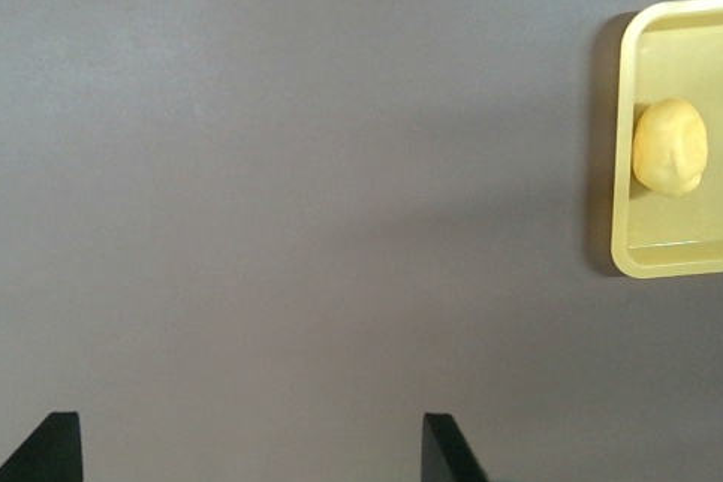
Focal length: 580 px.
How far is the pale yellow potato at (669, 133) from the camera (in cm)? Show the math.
Real size ~ 8.9 cm
Edges: (669, 99), (669, 195)
Size in the image = 195 - 99 = 96 px
Distance = focal length * real size / size in the image = 580 * 8.9 / 96 = 53.8 cm
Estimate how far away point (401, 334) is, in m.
0.62
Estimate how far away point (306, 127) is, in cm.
57.0
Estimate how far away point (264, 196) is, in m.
0.59
